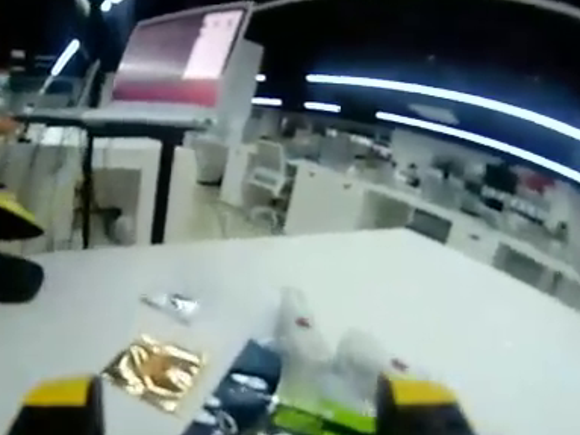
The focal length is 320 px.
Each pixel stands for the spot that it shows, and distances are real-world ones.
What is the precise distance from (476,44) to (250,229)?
10.811 ft

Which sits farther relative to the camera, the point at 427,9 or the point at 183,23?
the point at 427,9

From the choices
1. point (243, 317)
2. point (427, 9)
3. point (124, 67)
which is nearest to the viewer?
point (243, 317)

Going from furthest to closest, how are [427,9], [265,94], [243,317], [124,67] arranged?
1. [265,94]
2. [427,9]
3. [124,67]
4. [243,317]

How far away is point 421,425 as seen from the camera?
7.5 cm

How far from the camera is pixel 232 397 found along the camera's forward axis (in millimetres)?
187

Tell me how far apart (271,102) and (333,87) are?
1.072m

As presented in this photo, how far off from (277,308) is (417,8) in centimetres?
356.4

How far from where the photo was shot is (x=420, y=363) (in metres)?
0.284

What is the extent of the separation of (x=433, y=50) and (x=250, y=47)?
257.8 centimetres

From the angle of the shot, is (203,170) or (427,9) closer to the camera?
(427,9)

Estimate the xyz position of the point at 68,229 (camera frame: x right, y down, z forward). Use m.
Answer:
(-1.176, 0.046, 1.404)

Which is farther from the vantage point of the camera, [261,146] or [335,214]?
[261,146]

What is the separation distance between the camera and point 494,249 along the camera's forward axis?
1.858 metres

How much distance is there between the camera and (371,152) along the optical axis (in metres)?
4.925

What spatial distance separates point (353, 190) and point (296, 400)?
8.407ft

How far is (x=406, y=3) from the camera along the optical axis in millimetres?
2636

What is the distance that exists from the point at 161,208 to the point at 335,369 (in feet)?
1.900

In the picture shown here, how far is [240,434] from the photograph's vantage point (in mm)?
157

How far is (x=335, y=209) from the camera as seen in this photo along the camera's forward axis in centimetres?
279.8

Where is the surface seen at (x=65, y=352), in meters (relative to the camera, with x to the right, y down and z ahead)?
(-0.161, 0.098, 0.173)

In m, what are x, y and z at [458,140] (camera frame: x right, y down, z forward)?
(2.814, -1.300, 4.635)

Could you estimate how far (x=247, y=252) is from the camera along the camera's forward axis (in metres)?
0.472
